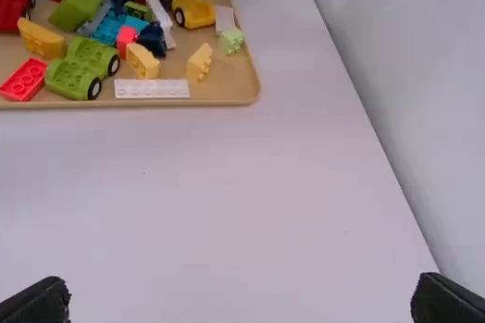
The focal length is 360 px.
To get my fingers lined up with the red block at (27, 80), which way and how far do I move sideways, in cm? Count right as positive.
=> -25.9
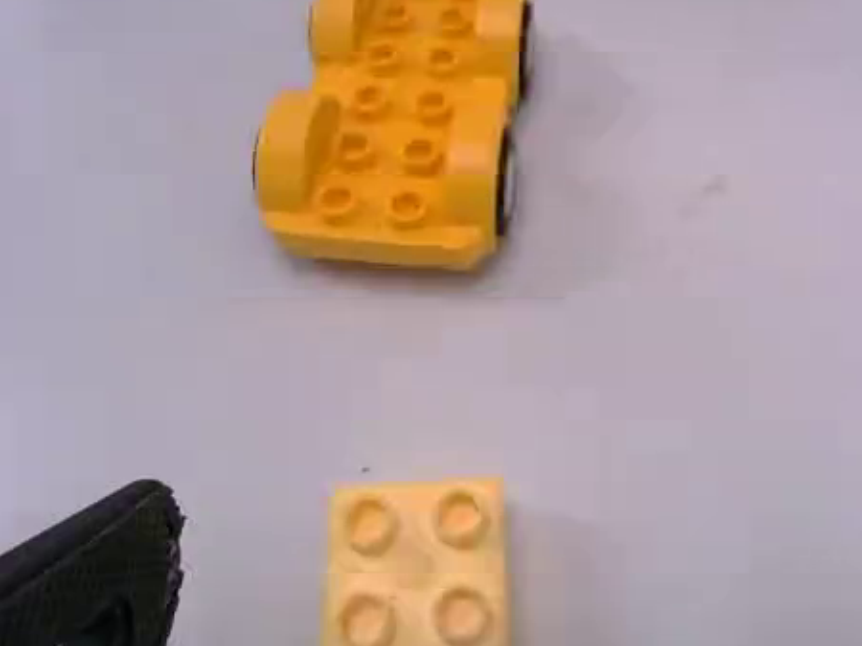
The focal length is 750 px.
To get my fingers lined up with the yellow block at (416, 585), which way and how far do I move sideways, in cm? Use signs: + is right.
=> -2.1
